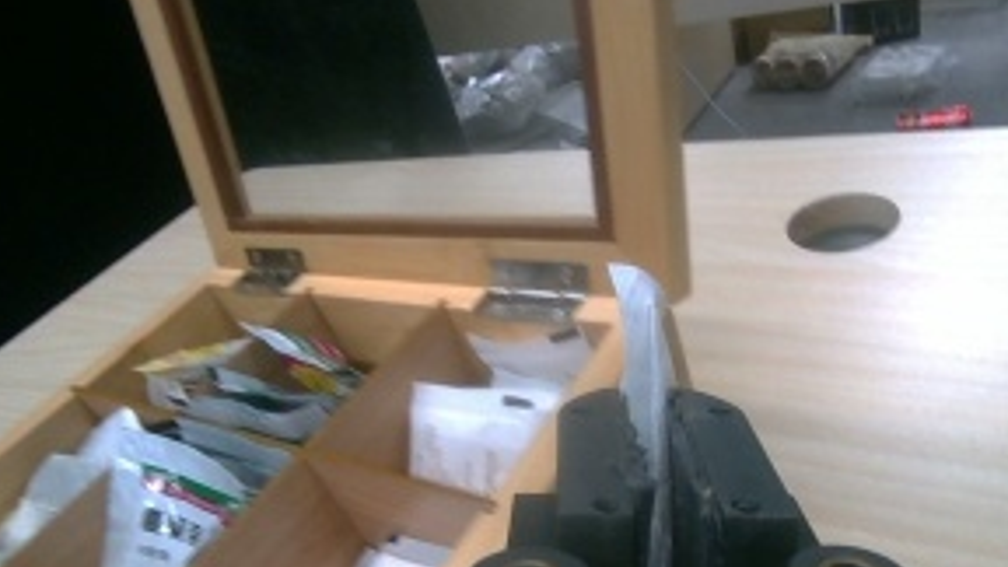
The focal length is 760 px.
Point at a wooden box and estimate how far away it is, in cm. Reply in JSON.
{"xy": [411, 239], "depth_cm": 26.4}
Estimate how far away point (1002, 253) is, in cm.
30.1
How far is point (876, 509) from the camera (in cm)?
23.5
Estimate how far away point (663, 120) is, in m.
0.200
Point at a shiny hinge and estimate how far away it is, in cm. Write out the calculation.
Position in the image: (540, 288)
Opposite edges: (530, 318), (534, 262)
Apparent size = √((534 - 530)² + (318 - 262)²) = 56 px
Actual size ≈ 1.8 cm
Distance = focal length · actual size / apparent size = 760 · 1.8 / 56 = 24.4 cm
